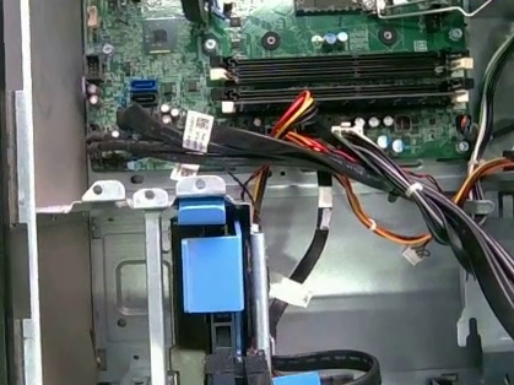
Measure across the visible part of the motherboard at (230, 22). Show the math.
Real size ≈ 24.0 cm
Endpoints: (85, 22), (464, 22)
Size in pixels = 464 - 85 = 379 px
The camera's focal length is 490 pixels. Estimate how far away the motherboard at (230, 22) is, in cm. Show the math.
Distance = focal length * real size / size in pixels = 490 * 24.0 / 379 = 31.0 cm
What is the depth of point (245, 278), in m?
0.177
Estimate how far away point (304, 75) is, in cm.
30.2
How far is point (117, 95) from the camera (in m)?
0.310
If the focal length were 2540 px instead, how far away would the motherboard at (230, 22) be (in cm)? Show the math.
Distance = focal length * real size / size in pixels = 2540 * 24.0 / 379 = 160.8 cm
